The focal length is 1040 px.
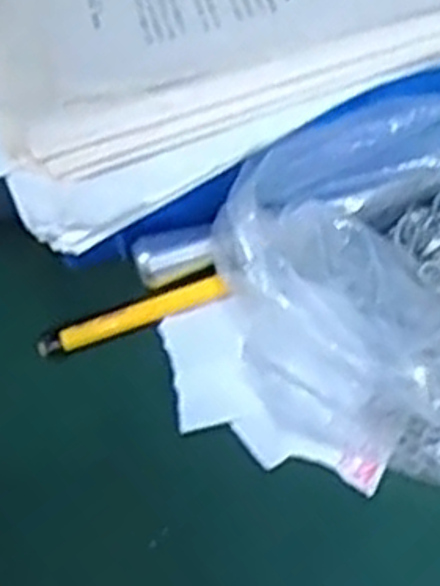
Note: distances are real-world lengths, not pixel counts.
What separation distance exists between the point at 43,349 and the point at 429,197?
17.2cm

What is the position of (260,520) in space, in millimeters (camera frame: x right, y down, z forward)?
(15, 84, 399)

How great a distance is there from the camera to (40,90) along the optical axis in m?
0.360

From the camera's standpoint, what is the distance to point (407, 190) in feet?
1.407

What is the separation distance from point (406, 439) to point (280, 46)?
15.6cm

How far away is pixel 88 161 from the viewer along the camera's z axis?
354mm

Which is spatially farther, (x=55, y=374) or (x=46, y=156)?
(x=55, y=374)

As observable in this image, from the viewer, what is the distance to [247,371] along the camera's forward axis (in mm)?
418

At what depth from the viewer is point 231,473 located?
1.332ft

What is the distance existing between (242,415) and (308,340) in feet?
0.127

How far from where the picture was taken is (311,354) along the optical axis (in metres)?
0.412

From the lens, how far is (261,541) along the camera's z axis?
0.397 m

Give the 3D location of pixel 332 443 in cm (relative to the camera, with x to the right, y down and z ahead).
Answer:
(4.3, 5.7, 40.4)

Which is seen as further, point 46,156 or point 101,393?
point 101,393

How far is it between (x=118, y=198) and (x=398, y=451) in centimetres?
14.5

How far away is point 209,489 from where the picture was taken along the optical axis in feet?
1.325

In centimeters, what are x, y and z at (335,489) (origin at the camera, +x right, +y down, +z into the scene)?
(4.4, 7.3, 40.1)

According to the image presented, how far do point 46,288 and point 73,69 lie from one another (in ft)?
0.353

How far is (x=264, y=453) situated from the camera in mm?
407
